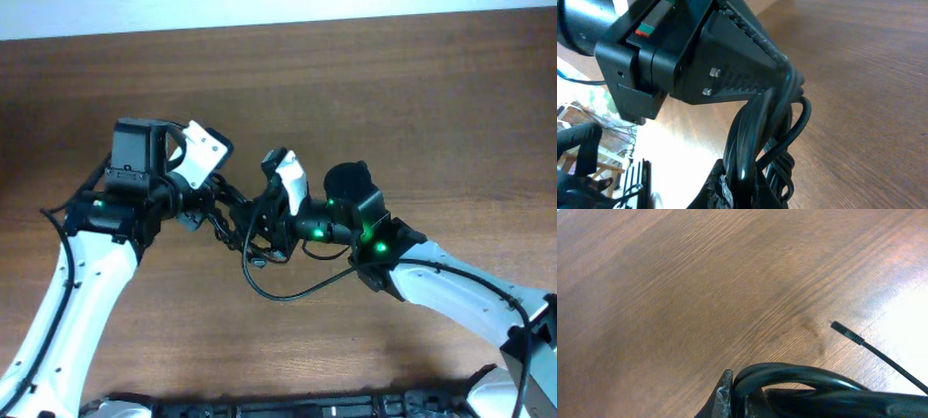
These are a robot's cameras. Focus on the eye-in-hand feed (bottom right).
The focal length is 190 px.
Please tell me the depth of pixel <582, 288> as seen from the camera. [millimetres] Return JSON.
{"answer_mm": 301}
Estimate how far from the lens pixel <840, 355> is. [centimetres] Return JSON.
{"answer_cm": 25.2}
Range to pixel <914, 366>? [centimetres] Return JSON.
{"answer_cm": 24.3}
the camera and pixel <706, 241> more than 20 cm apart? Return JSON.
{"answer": true}
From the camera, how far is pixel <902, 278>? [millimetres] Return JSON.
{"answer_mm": 265}
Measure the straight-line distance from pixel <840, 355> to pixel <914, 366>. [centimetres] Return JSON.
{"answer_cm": 9.4}
